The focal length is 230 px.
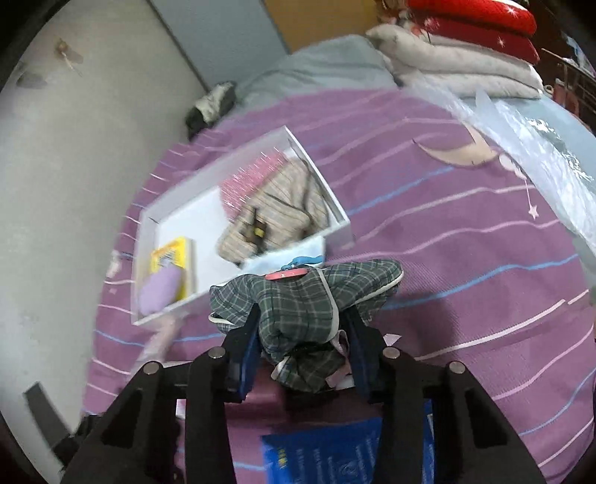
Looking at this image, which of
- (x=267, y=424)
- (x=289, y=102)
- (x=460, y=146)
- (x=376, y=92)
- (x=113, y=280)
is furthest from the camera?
(x=289, y=102)

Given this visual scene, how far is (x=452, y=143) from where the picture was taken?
0.193 m

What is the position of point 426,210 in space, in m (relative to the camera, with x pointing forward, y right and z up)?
(0.180, 0.109, 0.034)

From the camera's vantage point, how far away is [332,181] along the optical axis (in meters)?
0.260

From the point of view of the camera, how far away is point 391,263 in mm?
119

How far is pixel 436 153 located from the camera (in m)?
0.199

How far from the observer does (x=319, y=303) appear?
0.100 m

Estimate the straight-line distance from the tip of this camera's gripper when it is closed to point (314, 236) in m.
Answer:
0.077

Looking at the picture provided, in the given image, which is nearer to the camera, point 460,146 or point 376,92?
point 460,146

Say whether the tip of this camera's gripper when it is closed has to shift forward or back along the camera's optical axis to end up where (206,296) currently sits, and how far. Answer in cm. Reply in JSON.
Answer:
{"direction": "forward", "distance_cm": 6.9}

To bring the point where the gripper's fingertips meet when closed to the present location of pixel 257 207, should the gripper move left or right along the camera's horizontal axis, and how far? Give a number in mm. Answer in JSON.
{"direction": "left", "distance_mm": 44}

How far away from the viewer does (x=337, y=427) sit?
4.23 inches

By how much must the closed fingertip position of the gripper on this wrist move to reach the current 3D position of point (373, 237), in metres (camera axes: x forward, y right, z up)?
(0.068, 0.062, 0.047)

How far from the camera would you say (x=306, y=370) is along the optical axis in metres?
0.097

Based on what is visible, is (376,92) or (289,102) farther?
(289,102)

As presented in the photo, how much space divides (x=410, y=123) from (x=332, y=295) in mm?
243

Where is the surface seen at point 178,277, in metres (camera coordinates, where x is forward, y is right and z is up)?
(0.228, -0.138, -0.032)

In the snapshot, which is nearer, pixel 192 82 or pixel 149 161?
pixel 149 161

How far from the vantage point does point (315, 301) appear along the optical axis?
0.102 metres

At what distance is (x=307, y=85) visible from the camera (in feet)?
1.692

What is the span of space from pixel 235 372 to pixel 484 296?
153 mm

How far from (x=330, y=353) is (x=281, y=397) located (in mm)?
46

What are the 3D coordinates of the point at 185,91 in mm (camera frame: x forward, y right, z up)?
(723, -508, 688)

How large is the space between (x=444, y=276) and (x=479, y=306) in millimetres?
36

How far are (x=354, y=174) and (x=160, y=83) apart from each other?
880mm

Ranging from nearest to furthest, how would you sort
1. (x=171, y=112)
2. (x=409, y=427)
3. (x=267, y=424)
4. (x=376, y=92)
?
(x=409, y=427), (x=267, y=424), (x=376, y=92), (x=171, y=112)

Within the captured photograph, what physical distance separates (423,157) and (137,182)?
694 mm
